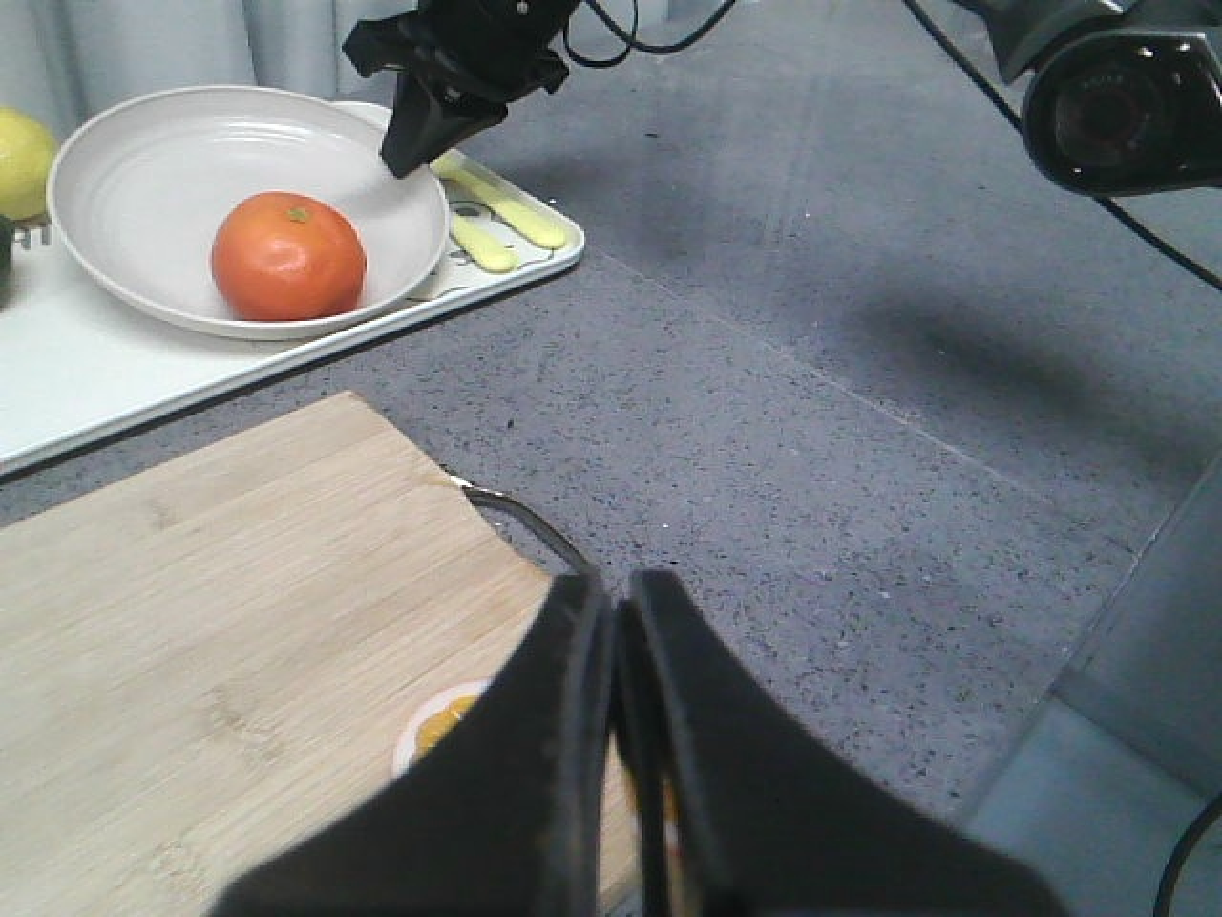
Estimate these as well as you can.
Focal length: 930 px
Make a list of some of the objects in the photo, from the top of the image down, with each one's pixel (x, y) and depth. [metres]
yellow fruit: [27, 148], 0.507 m
white plate: [140, 191], 0.543 m
yellow knife: [537, 228], 0.579 m
yellow knife: [478, 243], 0.559 m
red tomato: [277, 256], 0.446 m
white tray: [79, 365], 0.440 m
wooden cutting board: [214, 654], 0.310 m
yellow fruit: [436, 726], 0.291 m
white plate: [405, 747], 0.286 m

